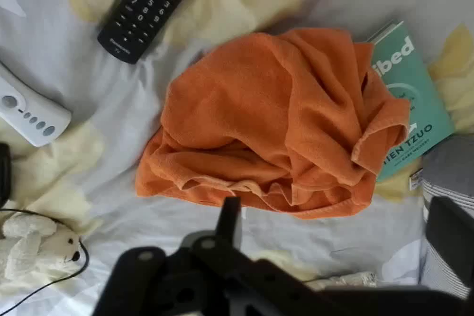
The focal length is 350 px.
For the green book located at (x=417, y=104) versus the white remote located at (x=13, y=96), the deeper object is the green book.
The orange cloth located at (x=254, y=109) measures 31.3 cm across.
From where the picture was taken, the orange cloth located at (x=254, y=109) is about 43.5 cm away.
